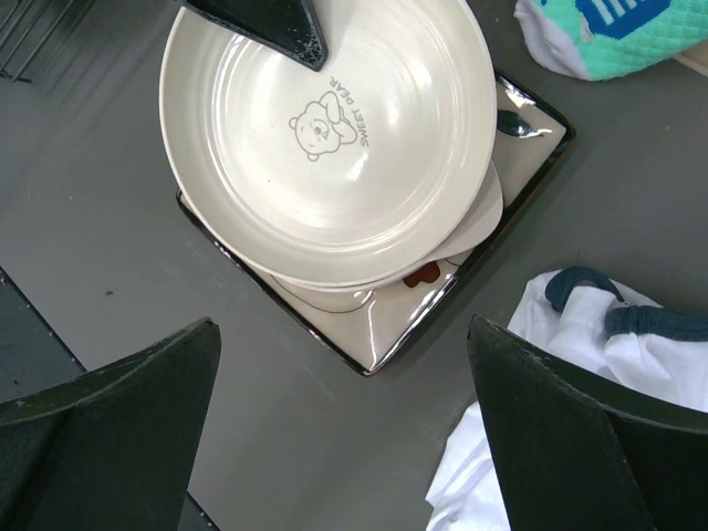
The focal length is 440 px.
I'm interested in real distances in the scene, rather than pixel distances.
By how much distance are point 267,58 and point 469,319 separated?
0.21 metres

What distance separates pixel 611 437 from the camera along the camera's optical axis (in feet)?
0.23

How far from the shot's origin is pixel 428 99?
9.89 inches

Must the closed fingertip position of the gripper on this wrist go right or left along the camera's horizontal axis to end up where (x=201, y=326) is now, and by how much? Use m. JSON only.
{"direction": "left", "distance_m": 0.043}

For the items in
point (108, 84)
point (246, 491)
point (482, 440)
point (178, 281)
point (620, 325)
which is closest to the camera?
point (620, 325)

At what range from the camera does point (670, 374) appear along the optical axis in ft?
0.68

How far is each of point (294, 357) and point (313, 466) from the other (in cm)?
8.1

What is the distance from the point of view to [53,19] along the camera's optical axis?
0.40 m

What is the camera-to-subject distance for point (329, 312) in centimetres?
30.4

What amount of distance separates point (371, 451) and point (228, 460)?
0.384 feet

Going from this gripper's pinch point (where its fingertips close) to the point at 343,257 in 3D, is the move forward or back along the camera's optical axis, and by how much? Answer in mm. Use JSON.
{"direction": "forward", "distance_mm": 130}

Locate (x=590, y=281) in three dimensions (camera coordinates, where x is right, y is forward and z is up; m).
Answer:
(0.135, 0.245, -0.007)

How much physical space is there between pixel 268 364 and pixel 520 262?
0.20 m

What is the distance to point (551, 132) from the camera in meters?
0.27

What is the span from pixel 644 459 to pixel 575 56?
0.889ft

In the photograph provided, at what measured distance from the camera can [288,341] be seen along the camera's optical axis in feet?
1.08

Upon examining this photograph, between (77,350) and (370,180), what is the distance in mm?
308

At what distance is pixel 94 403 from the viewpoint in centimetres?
7.8

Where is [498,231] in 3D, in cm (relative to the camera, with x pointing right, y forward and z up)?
(9.2, 27.5, 2.4)

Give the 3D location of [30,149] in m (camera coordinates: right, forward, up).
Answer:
(-0.307, 0.407, 0.113)

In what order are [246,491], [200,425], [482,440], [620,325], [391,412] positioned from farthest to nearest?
[246,491]
[391,412]
[482,440]
[620,325]
[200,425]

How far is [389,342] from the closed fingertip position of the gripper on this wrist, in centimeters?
14.8

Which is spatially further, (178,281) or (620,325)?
(178,281)

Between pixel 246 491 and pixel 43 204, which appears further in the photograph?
pixel 43 204

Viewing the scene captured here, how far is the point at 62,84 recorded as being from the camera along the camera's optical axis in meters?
0.40

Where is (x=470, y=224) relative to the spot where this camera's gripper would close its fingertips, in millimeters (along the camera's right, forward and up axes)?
(73, 110, 47)

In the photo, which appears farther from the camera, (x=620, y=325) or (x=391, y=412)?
(x=391, y=412)
